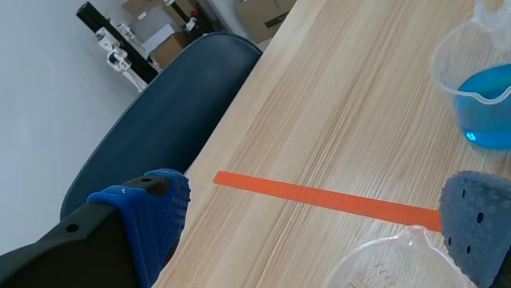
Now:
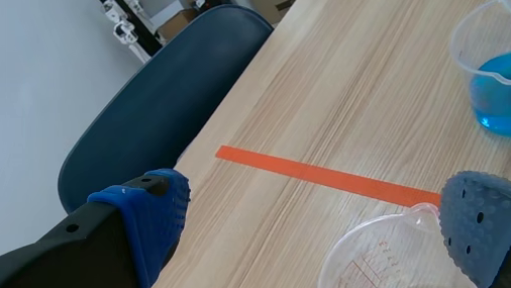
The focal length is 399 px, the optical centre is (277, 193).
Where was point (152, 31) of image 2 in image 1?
[145, 56]
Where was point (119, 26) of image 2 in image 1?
[112, 54]
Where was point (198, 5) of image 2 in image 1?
[188, 28]
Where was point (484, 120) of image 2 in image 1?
[470, 135]
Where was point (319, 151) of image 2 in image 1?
[313, 172]
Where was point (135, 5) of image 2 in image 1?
[127, 32]
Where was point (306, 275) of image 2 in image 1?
out of view
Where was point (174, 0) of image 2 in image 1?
[164, 24]
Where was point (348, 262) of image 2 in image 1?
[347, 284]
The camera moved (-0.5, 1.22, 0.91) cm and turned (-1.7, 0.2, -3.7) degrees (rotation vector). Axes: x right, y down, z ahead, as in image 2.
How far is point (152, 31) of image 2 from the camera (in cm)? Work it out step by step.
Same point in image 1: (145, 56)
Lens distortion: small
Without the rotation = (145, 56) rotated by (1.7, -0.2, 3.7) degrees = (152, 34)
Parallax in y = 34 − 31 = 3 px, too small to triangulate
Depth ≈ 184.2 cm
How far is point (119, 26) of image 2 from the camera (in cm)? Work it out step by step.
Same point in image 1: (112, 54)
Lens distortion: small
Without the rotation = (112, 54) rotated by (1.7, -0.2, 3.7) degrees = (118, 30)
Parallax in y = 30 − 26 = 4 px, too small to triangulate
Depth ≈ 160.8 cm
